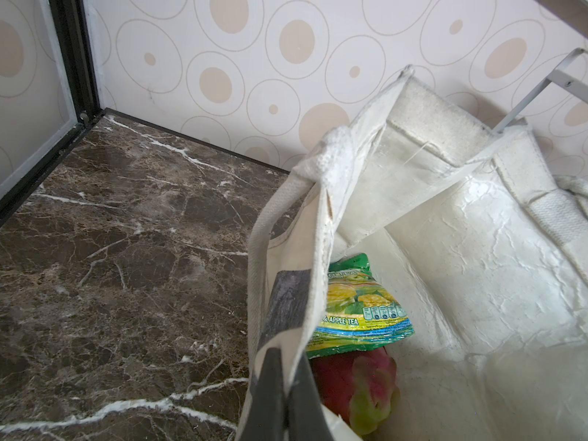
| which farther the point at (48, 142) vs the point at (137, 232) | the point at (48, 142) |
| proximity winner the point at (537, 285) vs the point at (223, 294) | the point at (537, 285) |
| nearest to cam (the point at (0, 200)|the point at (288, 360)) | the point at (288, 360) |
| the point at (38, 239) depth estimate | 27 cm |
